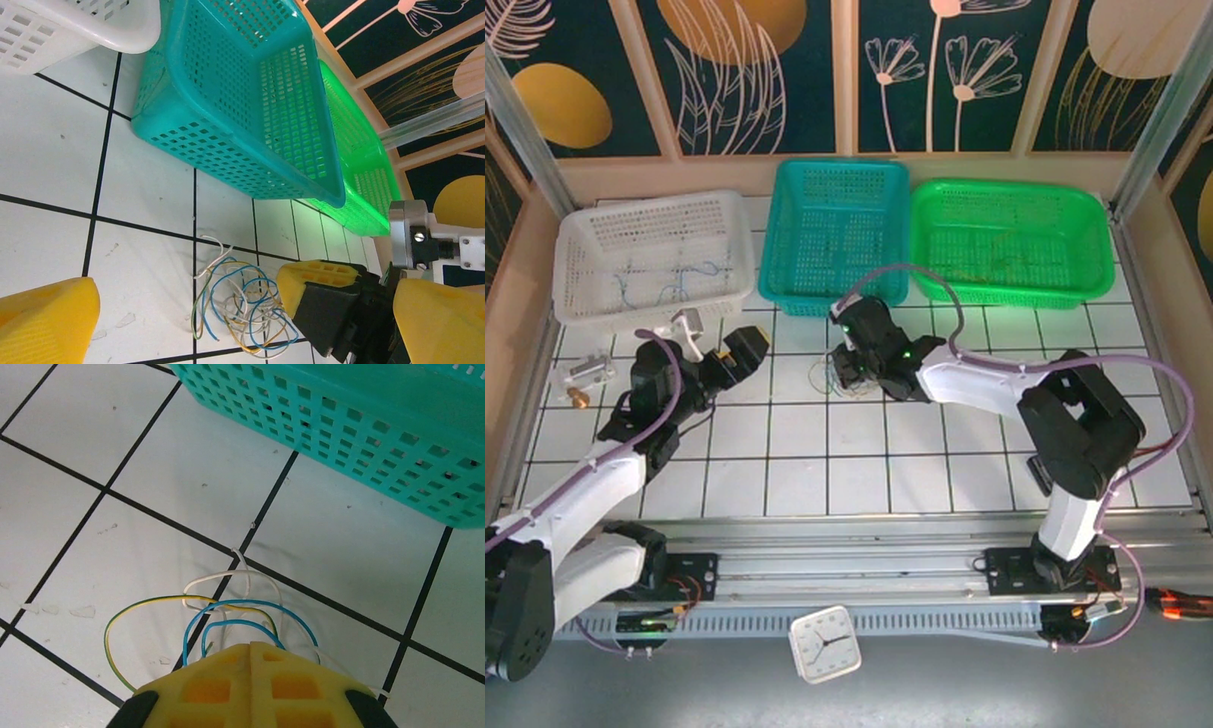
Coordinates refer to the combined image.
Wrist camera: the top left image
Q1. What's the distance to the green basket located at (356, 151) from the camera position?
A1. 72 cm

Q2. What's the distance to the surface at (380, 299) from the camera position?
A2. 20 cm

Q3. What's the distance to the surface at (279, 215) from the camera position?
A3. 43 cm

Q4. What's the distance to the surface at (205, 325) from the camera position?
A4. 27 cm

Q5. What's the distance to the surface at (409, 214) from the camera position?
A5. 19 cm

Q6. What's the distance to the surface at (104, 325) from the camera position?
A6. 20 cm

